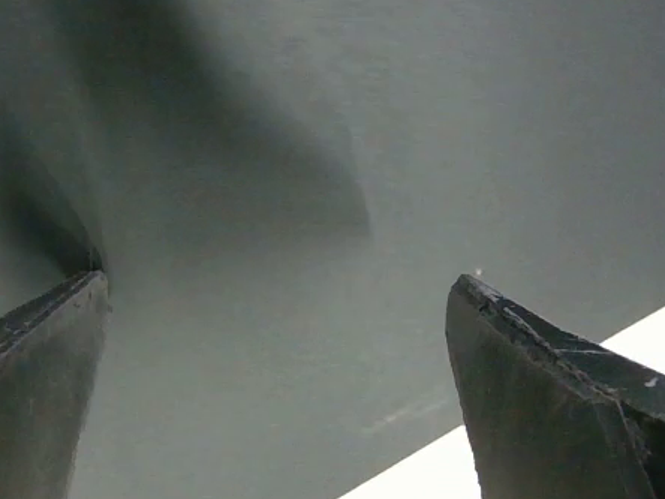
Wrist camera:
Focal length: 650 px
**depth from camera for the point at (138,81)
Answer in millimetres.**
130 mm

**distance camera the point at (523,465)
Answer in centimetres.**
11 cm

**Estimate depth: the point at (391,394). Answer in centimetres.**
21 cm

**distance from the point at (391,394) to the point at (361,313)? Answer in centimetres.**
4 cm

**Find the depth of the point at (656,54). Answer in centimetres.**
18 cm

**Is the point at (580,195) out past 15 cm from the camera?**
yes

